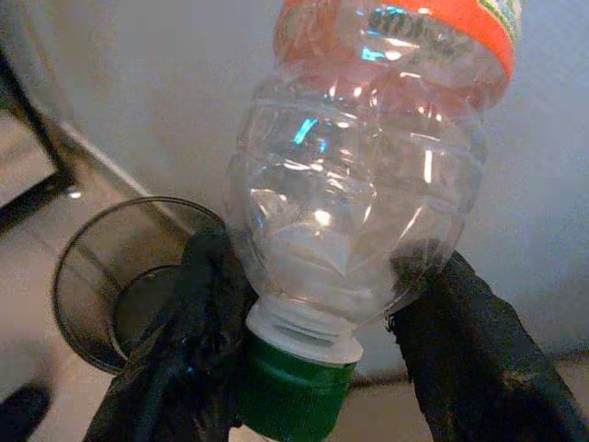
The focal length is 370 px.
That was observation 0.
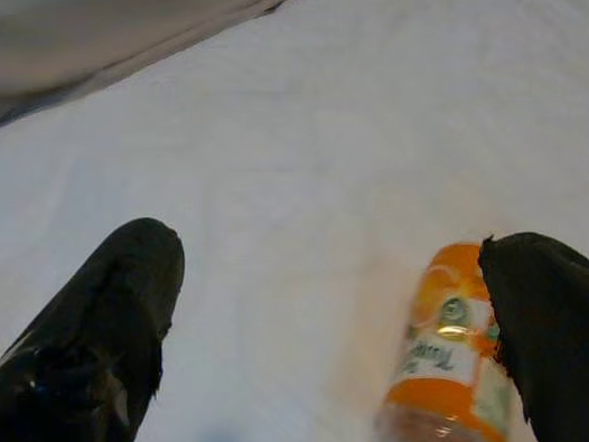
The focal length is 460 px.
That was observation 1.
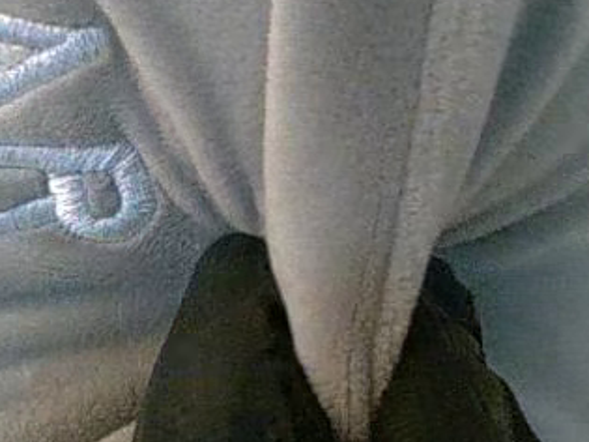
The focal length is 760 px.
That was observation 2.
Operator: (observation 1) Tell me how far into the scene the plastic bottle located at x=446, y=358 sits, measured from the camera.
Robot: ~20.5 cm.
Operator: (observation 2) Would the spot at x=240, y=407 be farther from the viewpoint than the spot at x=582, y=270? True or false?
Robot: False.
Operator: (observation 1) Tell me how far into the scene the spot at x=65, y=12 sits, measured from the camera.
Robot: ~43.7 cm.
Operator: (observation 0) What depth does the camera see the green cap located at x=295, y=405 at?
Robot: ~7.1 cm.
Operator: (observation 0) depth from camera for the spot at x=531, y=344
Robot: ~6.2 cm.
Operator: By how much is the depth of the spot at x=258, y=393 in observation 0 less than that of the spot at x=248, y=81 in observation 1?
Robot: 38.9 cm.
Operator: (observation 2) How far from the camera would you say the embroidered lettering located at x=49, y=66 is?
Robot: ~9.0 cm.
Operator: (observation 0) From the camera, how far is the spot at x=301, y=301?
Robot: ~7.1 cm.
